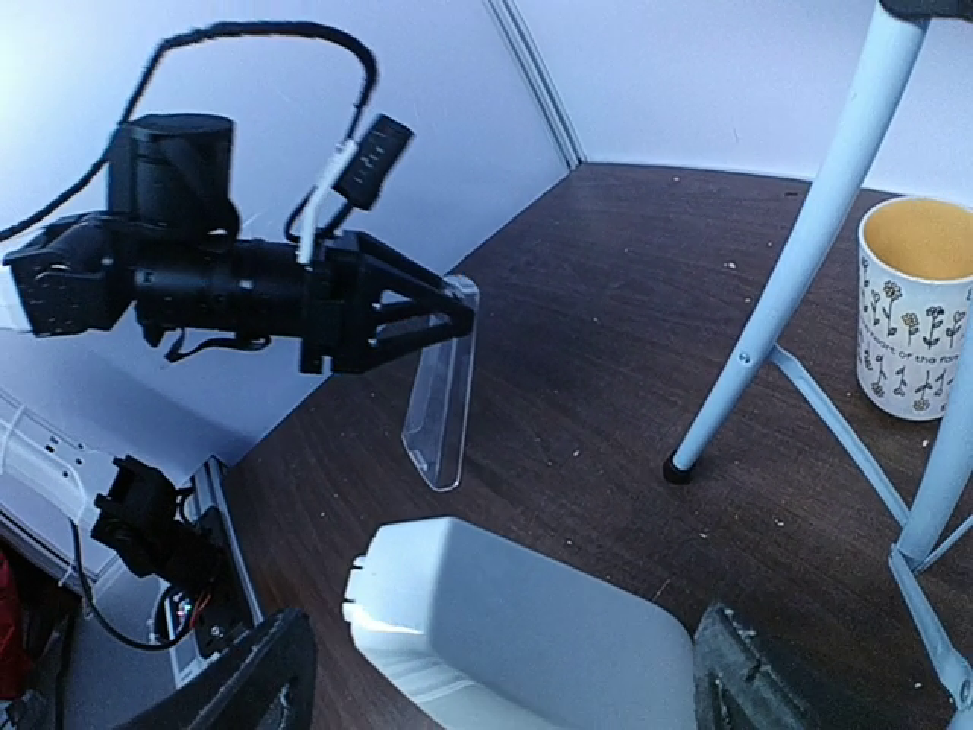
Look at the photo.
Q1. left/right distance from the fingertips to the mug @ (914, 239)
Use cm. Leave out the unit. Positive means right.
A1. 26.1

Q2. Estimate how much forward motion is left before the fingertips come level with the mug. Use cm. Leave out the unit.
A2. 19.1

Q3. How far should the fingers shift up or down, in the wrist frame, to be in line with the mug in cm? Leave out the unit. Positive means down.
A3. -6.0

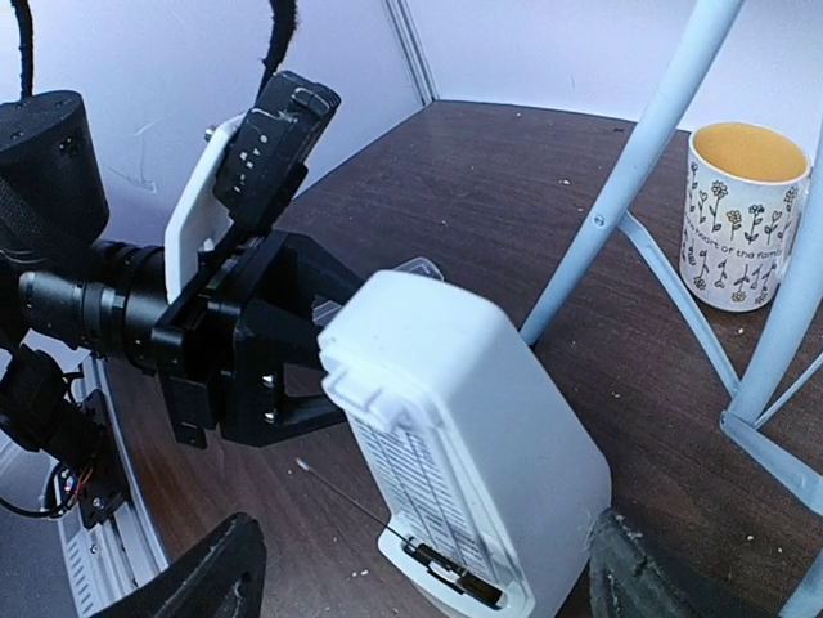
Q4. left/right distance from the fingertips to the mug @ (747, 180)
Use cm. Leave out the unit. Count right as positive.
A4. 18.9

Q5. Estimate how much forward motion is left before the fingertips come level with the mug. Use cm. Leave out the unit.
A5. 14.7

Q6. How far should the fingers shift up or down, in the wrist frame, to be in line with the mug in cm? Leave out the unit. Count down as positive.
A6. -7.5

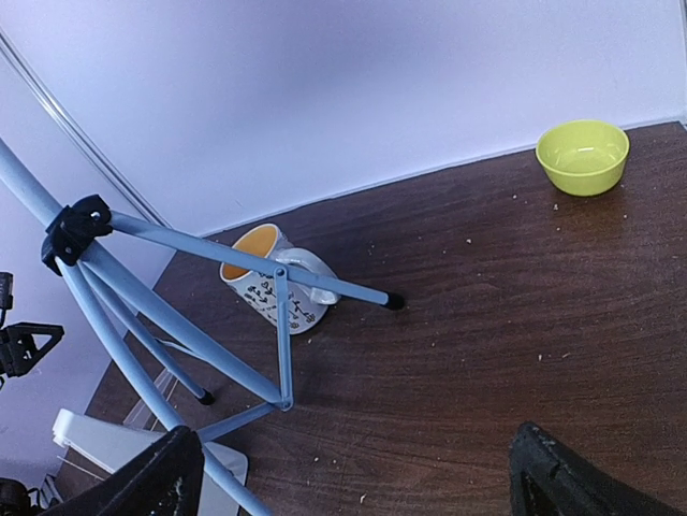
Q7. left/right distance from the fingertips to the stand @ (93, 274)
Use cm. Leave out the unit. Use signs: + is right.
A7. -18.1

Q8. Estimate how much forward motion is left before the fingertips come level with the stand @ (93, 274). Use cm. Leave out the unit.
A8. 12.7

